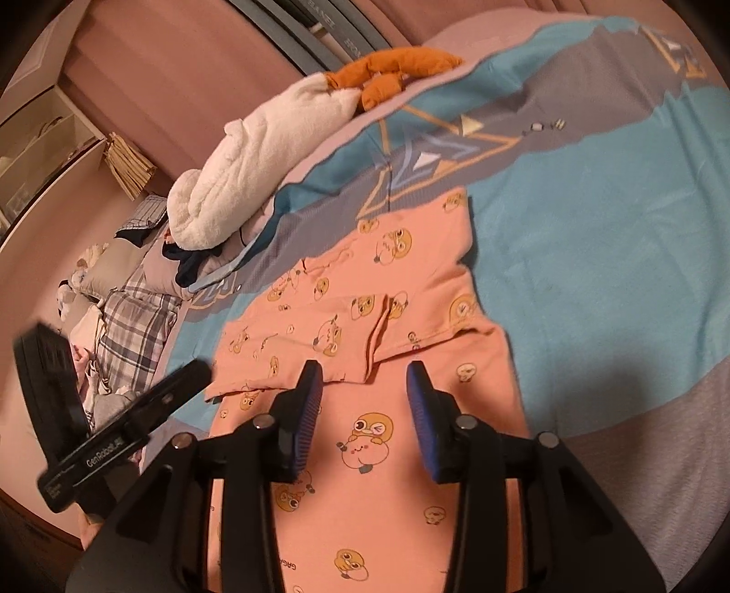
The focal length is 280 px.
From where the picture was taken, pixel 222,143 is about 51.2 centimeters away.
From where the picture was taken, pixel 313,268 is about 35.8 centimeters away.
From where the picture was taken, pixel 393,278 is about 24.8 centimeters away.
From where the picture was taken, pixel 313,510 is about 15.9 centimeters away.
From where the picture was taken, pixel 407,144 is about 37.2 centimeters away.
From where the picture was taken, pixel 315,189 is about 45.6 centimeters away.
